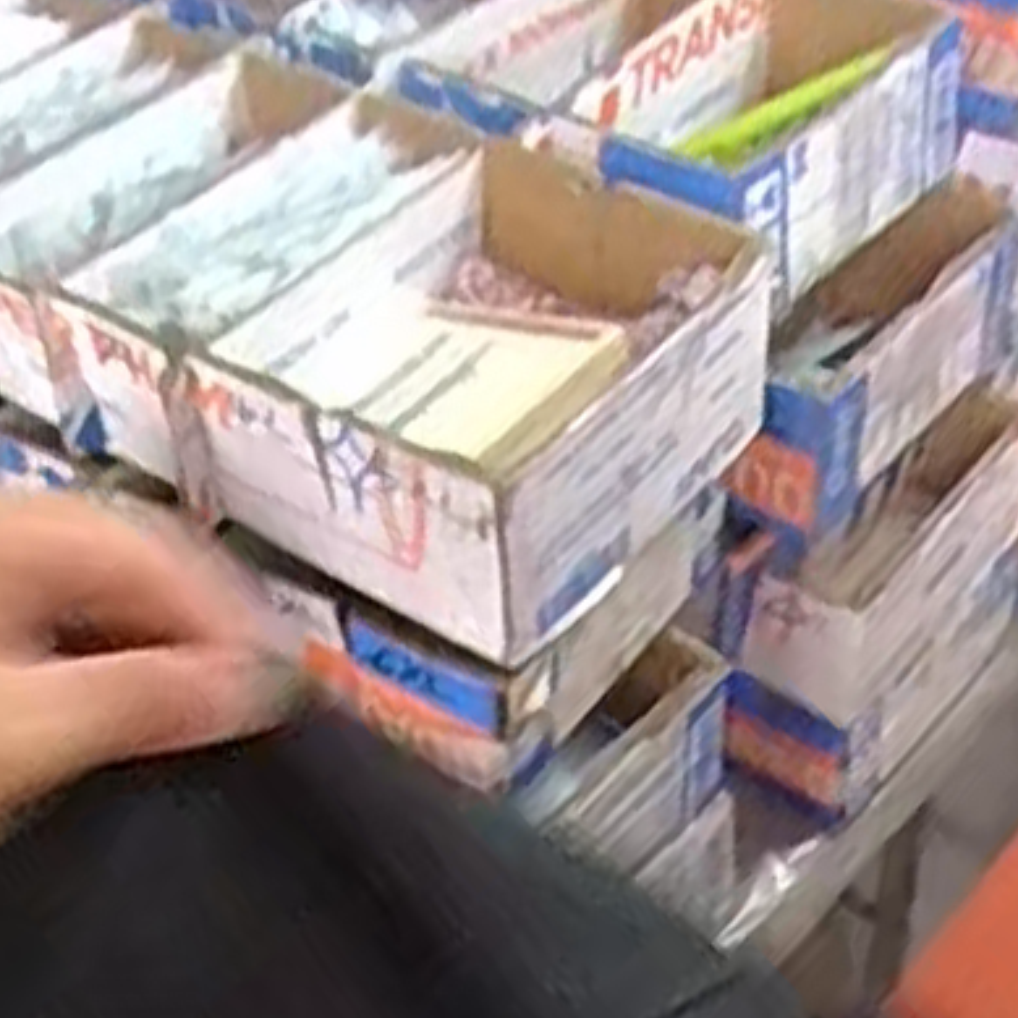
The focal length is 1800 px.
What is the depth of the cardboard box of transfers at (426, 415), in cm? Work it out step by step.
Endpoints: (321, 573), (695, 210)
Real size ≈ 18.5 cm
Size in the image = √((695 - 321)² + (573 - 210)²) = 521 px
Distance = focal length · real size / size in the image = 1800 · 18.5 / 521 = 63.9 cm
